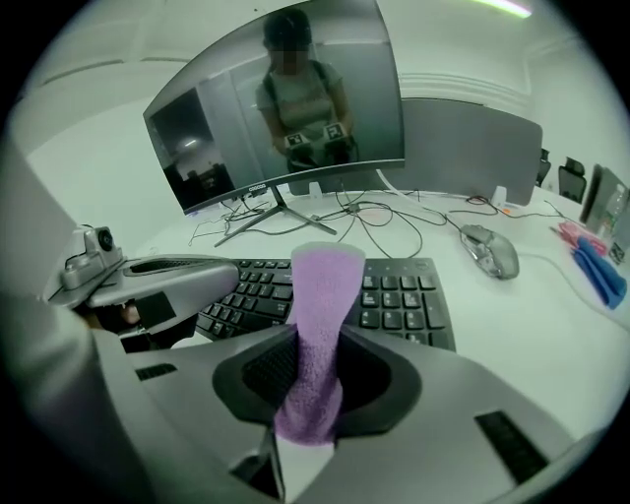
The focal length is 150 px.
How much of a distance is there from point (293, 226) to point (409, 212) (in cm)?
26.6

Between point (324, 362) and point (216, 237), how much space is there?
0.488 metres

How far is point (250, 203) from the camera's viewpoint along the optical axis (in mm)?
647

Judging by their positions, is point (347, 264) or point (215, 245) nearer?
point (347, 264)

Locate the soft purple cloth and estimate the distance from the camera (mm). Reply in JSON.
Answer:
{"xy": [326, 282], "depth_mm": 103}

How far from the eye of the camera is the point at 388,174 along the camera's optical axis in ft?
1.180

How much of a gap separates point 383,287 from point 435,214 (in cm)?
26.3

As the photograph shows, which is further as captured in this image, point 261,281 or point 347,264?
point 261,281

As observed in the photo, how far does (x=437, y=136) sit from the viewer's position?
0.797ft

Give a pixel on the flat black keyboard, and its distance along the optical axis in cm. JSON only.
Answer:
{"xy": [406, 295], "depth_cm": 12.2}

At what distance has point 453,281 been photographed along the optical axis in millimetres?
147

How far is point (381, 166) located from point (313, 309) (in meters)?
0.278

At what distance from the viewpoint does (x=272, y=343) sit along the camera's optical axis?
0.235 ft

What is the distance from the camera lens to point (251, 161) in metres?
0.272

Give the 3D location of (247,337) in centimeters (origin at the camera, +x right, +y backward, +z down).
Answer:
(-4.0, -7.2, 4.8)

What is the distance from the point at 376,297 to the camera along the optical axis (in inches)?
5.05

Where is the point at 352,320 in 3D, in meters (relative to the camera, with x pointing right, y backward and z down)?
(0.030, -0.121, 0.059)

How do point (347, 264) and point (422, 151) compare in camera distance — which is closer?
point (347, 264)

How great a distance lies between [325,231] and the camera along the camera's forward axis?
0.974 ft
